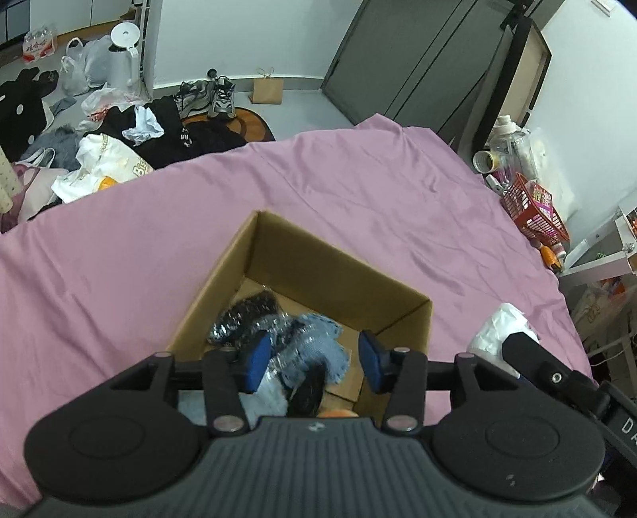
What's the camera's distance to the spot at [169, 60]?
82.7 centimetres

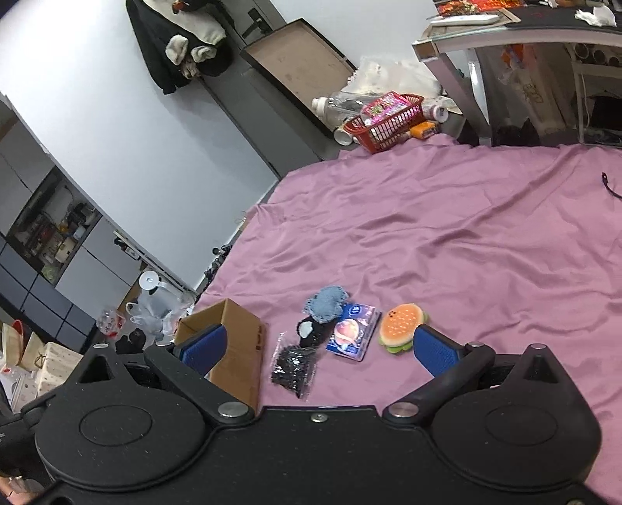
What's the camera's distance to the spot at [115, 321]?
199.2 centimetres

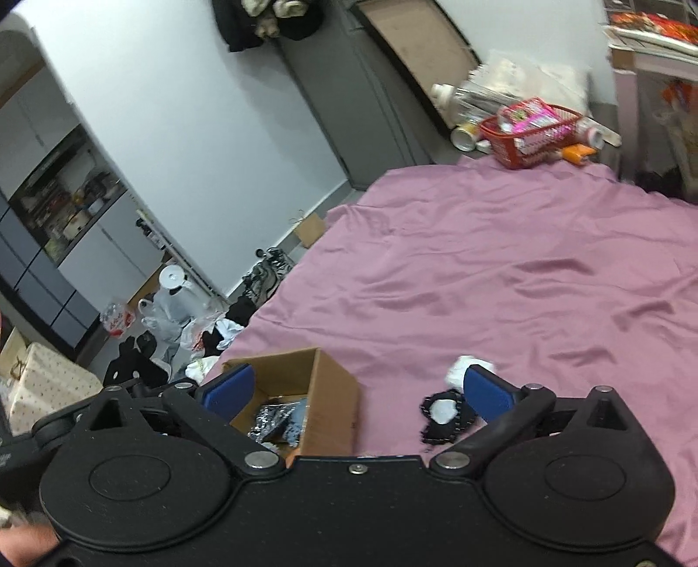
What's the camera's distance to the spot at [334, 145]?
157.4 centimetres

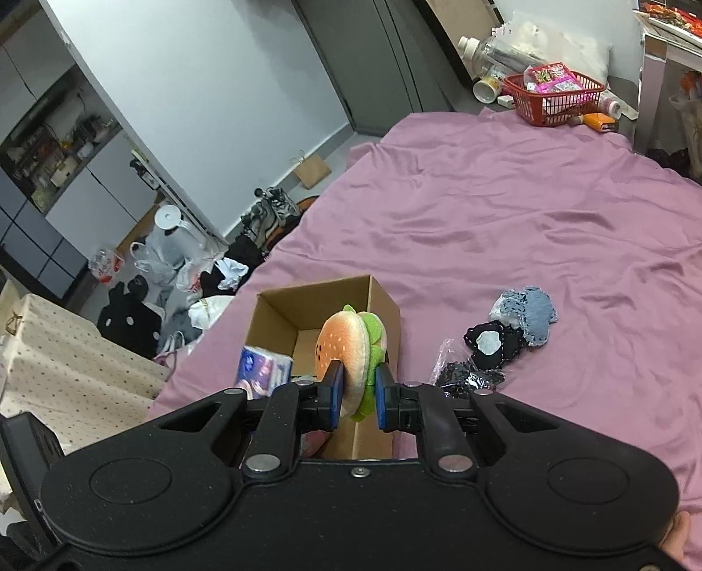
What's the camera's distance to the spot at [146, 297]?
149.0 centimetres

